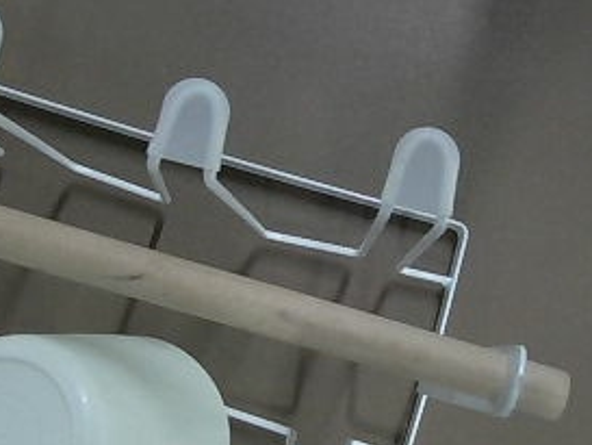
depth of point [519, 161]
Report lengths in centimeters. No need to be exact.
45 cm
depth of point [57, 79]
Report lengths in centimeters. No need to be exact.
45 cm
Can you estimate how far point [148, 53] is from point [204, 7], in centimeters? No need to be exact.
3 cm
